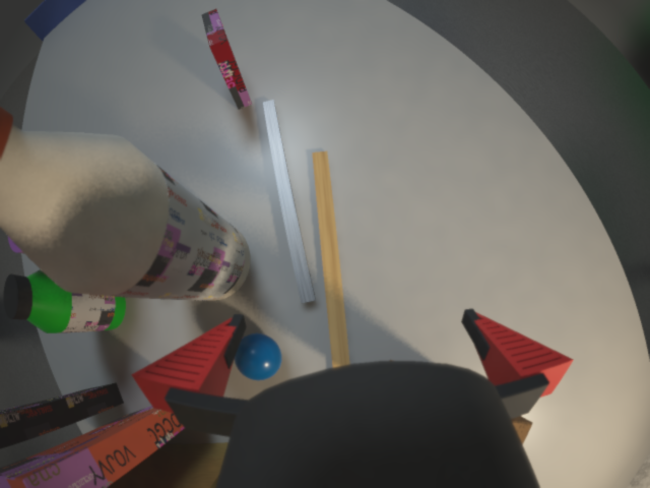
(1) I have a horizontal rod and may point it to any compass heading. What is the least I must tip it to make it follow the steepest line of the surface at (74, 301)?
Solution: Roughly 90°.
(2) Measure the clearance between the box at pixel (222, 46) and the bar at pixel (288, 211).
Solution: Roughly 14 mm.
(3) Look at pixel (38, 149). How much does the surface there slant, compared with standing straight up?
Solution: Roughly 26°.
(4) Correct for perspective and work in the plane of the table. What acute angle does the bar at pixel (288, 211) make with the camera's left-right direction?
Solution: Roughly 77°.
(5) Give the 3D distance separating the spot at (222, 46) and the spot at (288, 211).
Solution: Roughly 140 mm.
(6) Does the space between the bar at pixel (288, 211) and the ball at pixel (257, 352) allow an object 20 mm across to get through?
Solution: Yes.
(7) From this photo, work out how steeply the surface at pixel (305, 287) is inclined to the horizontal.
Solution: Roughly 1°.
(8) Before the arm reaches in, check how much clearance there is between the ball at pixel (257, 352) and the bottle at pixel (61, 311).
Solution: Roughly 119 mm.
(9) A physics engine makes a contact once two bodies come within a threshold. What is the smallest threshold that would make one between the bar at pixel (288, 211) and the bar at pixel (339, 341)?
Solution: Roughly 7 mm.
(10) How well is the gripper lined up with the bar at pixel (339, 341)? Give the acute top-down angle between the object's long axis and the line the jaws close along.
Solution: Roughly 85°.
